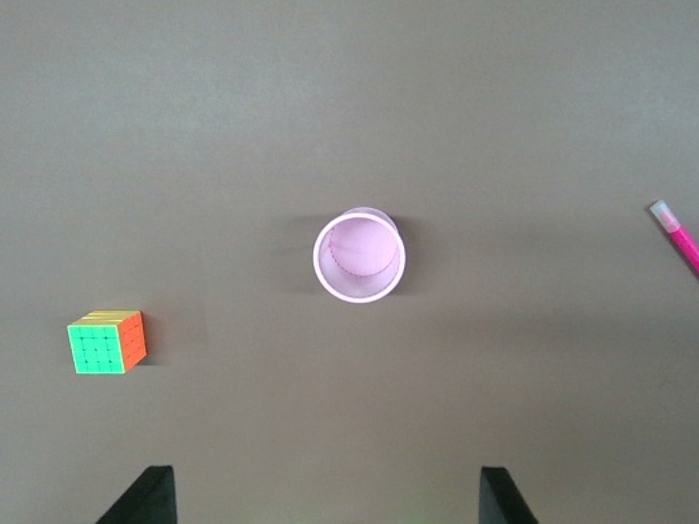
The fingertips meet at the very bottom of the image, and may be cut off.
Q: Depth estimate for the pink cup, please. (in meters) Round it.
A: 0.60 m, roughly.
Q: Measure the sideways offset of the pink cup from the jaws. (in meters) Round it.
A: For the pink cup: 0.01 m to the right.
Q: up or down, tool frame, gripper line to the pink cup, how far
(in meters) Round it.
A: A correction of 0.08 m up.
